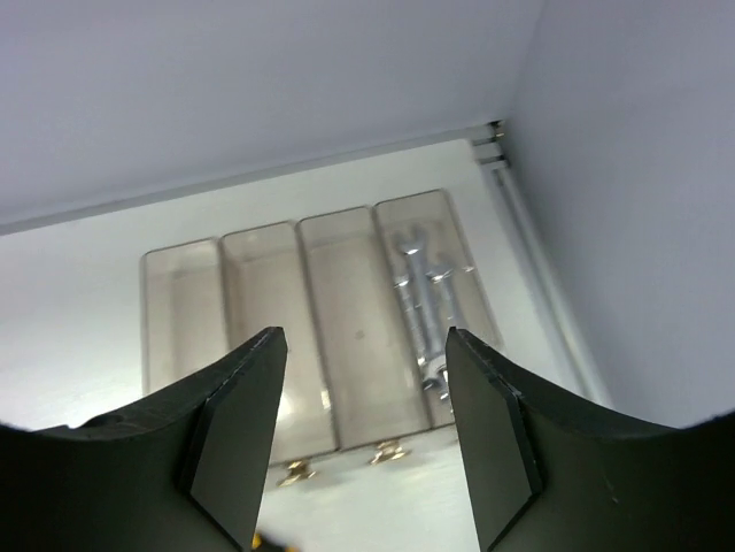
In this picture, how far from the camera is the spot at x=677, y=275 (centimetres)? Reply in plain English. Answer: That's 34.1 cm.
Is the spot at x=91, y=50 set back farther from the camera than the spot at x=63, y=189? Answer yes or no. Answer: no
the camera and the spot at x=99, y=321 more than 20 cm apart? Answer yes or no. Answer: yes
